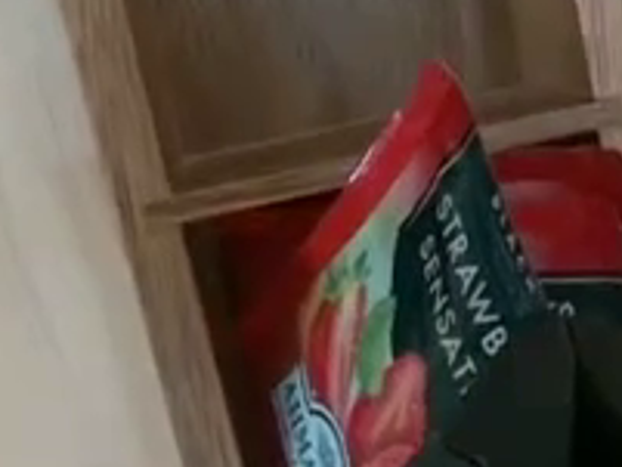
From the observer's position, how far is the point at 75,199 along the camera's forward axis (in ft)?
0.614

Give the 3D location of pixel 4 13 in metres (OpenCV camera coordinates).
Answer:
(-0.051, -0.038, 0.180)

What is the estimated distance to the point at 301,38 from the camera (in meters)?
0.184

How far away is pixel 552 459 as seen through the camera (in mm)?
71

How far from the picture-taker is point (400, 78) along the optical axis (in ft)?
0.613

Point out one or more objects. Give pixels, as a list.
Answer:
- red strawberry sachet (397, 310)

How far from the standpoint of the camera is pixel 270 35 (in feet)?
0.603

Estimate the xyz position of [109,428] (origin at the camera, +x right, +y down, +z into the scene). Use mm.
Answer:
(-36, 36, 196)

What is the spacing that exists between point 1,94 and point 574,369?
12.7 cm

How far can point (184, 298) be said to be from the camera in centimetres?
16.1

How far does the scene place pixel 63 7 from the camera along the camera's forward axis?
0.589 ft

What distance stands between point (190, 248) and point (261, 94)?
0.038 m

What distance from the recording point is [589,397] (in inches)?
3.32

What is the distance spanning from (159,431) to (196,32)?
0.244ft
